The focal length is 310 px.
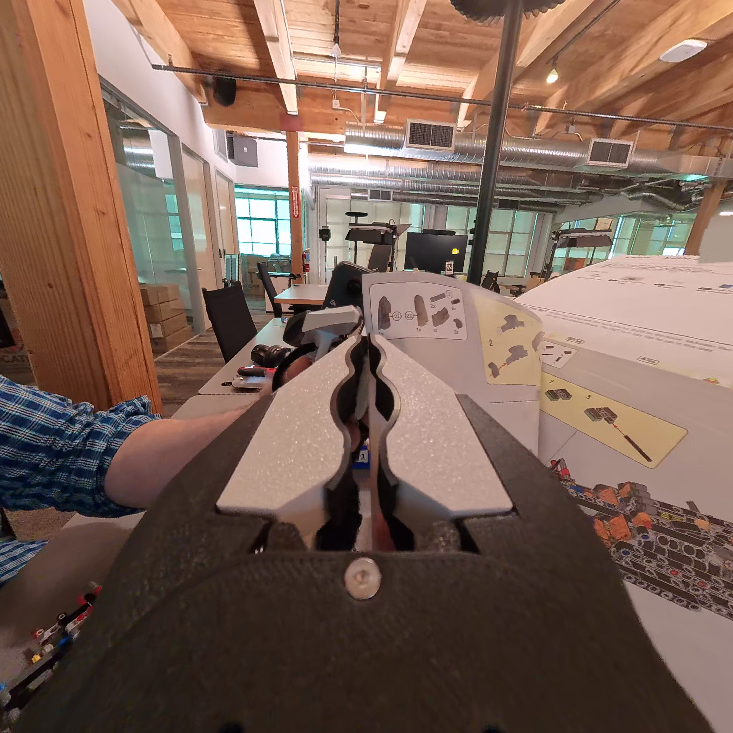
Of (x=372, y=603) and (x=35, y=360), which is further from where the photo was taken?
(x=35, y=360)

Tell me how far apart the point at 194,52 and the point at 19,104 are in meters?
4.953

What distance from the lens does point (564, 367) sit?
10.72 inches

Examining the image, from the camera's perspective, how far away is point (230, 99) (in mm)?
4262

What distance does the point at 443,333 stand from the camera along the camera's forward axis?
0.545 ft

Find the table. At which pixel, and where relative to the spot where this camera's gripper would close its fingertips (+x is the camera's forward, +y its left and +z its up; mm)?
(51,555), offset (245, 407, -259)

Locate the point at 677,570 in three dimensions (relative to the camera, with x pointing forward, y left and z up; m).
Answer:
(0.161, -0.163, -0.107)

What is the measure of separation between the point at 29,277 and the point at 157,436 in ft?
1.862

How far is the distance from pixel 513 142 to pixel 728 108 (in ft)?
9.786

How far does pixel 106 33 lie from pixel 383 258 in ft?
9.932

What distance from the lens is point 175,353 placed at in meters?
3.592

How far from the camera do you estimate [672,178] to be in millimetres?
4982

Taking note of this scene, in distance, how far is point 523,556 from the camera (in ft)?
0.185

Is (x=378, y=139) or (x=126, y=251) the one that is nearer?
(x=126, y=251)

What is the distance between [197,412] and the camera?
76.0 centimetres

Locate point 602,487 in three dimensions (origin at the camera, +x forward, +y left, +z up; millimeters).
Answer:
(202, -155, -79)

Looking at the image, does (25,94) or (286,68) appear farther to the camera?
(286,68)

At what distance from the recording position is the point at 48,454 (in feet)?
1.167
